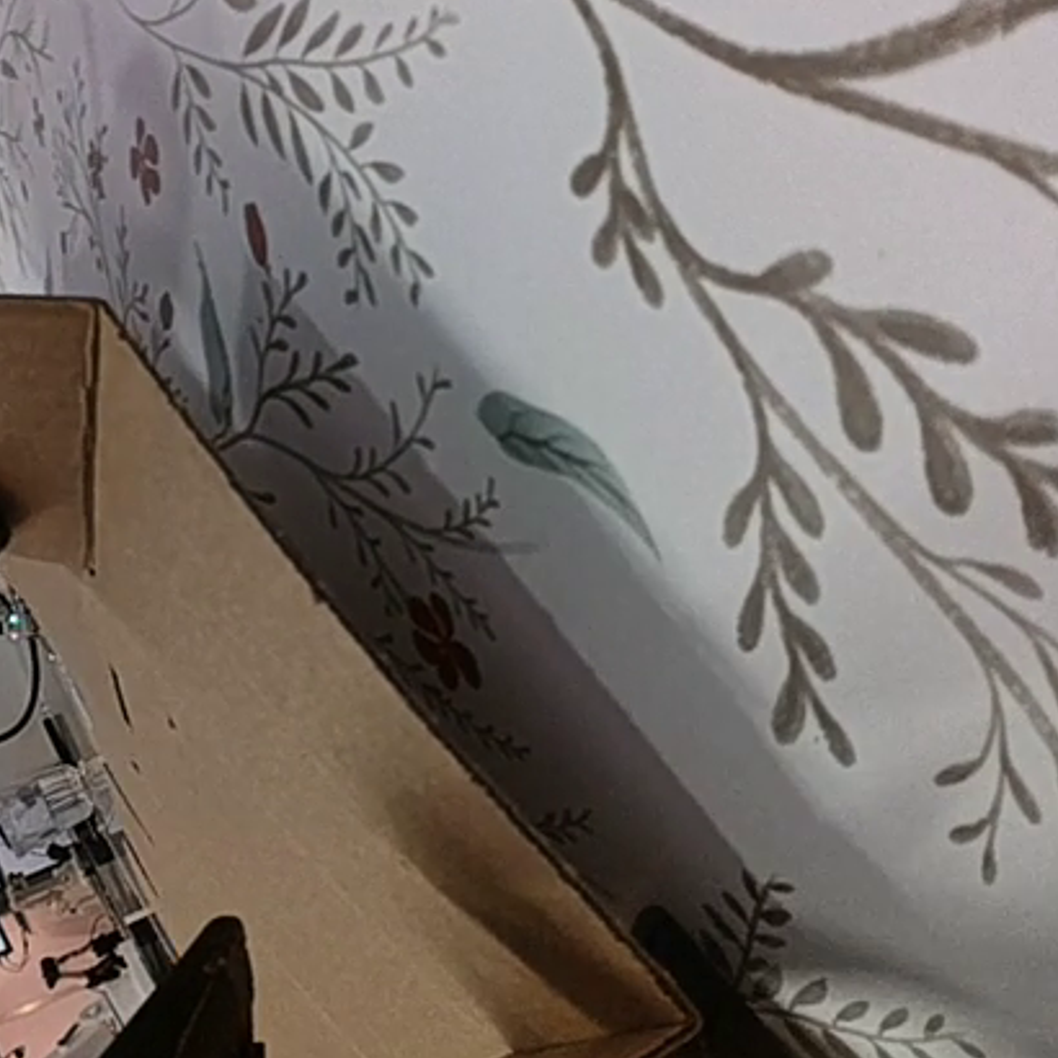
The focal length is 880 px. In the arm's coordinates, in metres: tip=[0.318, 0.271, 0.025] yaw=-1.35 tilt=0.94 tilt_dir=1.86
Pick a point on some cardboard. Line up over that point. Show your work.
Cardboard: pixel (442, 981)
Spot straight below the gripper: (453, 946)
Error right in the image ≈ -0.002 m
Error up in the image ≈ -0.011 m
Image right, in the arm's axes = (cos(yaw), sin(yaw)) = (cos(-1.35), sin(-1.35)) = (0.219, -0.976)
Image up, in the arm's axes = (-sin(yaw), cos(yaw)) = (0.976, 0.219)
Move = error right × image right + error up × image up = -0.002 × (0.219, -0.976) + (-0.011) × (0.976, 0.219) = (-0.011, 0.000) m
New position = tip + move = (0.318, 0.271) + (-0.011, 0.000) = (0.307, 0.271) m
Length of the move = √((-0.011)² + 0.000²) = 0.011 m
Lined up before the move (within 0.02 m)? 0.011 < 0.02, so yes
